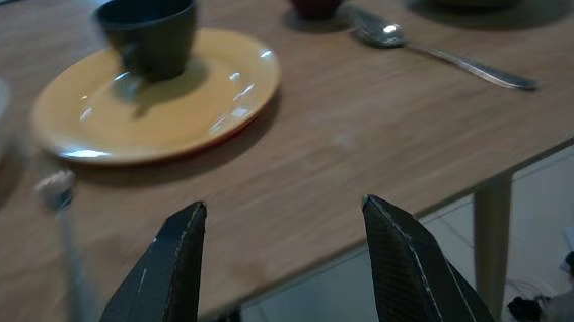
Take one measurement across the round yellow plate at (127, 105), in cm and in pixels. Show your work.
True span: about 20.2 cm
Edges: (31, 126), (280, 73)
Span in the image = sqrt((280 - 31)^2 + (126 - 73)^2) = 255 px
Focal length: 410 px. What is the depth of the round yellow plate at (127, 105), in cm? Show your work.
Distance from the camera = focal length * true span / span in the image = 410 * 20.2 / 255 = 32.5 cm
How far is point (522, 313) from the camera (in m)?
0.90
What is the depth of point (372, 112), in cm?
31.3
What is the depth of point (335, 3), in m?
0.45
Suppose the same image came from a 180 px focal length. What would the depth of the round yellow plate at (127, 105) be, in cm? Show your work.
Distance from the camera = focal length * true span / span in the image = 180 * 20.2 / 255 = 14.3 cm
